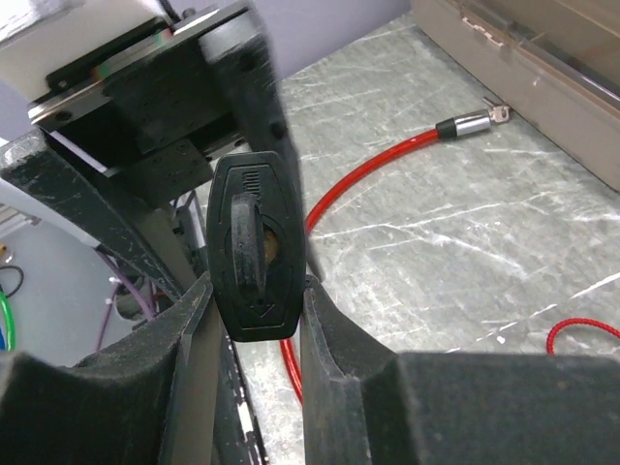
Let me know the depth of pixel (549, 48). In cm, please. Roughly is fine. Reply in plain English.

Along the camera's viewing axis, pixel (549, 48) is 42 centimetres out.

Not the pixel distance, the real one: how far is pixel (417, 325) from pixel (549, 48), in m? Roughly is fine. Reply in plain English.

Pixel (549, 48) lies at a distance from pixel (417, 325) of about 0.30 metres.

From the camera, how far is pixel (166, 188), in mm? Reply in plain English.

The camera sees pixel (166, 188) at a depth of 216 millimetres.

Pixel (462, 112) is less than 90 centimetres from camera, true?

Yes.

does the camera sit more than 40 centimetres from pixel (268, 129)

No.

